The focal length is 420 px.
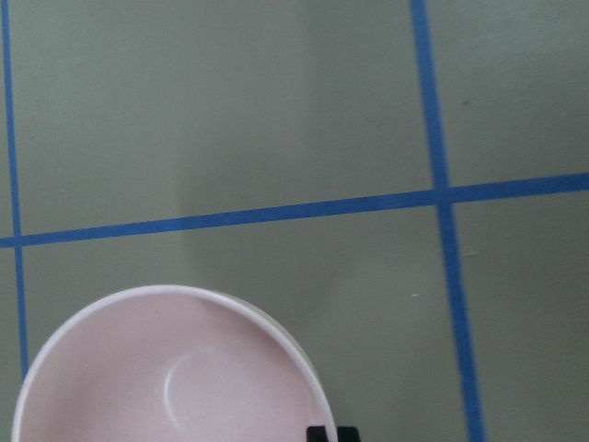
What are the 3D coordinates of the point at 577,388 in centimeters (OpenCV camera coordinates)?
(15.9, 9.5, 23.8)

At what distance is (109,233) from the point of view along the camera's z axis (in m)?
0.364

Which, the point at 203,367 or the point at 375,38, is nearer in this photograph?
the point at 203,367

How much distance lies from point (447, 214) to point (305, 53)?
0.148 meters

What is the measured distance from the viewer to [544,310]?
24.4cm

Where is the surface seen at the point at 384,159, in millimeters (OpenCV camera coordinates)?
(59, -39, 279)

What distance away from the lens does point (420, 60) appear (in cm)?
27.2

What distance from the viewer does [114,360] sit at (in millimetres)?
197

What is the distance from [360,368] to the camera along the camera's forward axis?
0.283 m

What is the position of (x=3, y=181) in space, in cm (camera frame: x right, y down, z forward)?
(-28.6, -3.7, 41.4)

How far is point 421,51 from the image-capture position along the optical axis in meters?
0.271

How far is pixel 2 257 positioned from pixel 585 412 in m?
0.488

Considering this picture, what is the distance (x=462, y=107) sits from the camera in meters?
0.261

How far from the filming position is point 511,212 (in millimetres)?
251

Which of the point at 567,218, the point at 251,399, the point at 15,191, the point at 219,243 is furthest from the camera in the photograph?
the point at 15,191

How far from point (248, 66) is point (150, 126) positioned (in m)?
0.098

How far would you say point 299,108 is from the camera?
0.302 meters

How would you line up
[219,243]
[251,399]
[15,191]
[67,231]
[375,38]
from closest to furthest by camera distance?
[251,399] → [375,38] → [219,243] → [67,231] → [15,191]

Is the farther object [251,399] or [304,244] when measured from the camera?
[304,244]

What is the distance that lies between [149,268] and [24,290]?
15.0 centimetres

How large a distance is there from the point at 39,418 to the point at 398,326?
200 millimetres

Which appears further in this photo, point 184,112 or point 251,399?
point 184,112

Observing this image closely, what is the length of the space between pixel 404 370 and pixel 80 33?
1.271 feet
